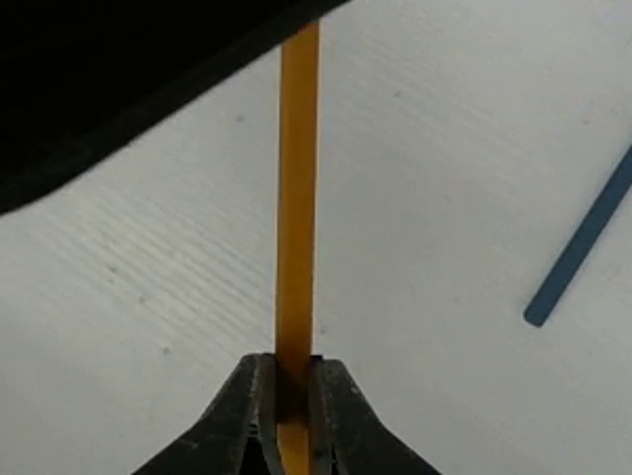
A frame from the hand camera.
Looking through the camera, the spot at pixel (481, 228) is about 266 millimeters away.
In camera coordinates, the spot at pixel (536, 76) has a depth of 255 millimeters.
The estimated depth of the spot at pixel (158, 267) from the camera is 293 millimeters.
